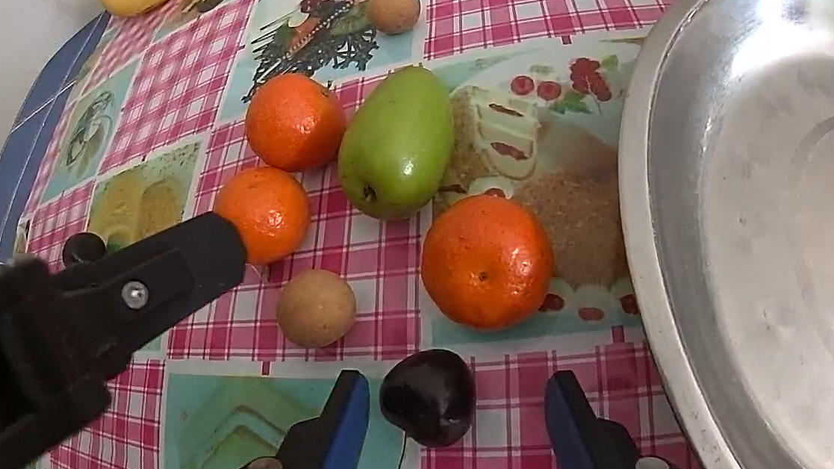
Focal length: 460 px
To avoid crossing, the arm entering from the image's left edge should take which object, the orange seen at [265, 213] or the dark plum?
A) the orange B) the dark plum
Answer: A
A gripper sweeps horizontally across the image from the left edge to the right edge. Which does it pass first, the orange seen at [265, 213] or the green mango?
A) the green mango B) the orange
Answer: B
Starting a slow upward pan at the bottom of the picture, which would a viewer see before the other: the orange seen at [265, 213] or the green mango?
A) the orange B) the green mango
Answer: A
